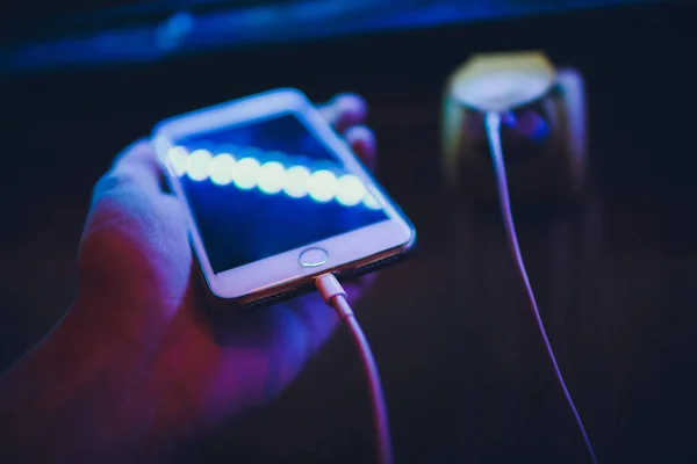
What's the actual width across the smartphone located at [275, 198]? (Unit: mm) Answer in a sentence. The physical width of the smartphone located at [275, 198] comes out to 79 millimetres.
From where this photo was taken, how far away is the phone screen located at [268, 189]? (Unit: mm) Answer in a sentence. The phone screen located at [268, 189] is at a depth of 373 millimetres.
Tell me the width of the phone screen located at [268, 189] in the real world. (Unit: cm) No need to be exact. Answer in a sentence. The true width of the phone screen located at [268, 189] is 6 centimetres.
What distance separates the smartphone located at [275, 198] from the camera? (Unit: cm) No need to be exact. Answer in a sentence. Along the camera's viewing axis, the smartphone located at [275, 198] is 37 centimetres out.
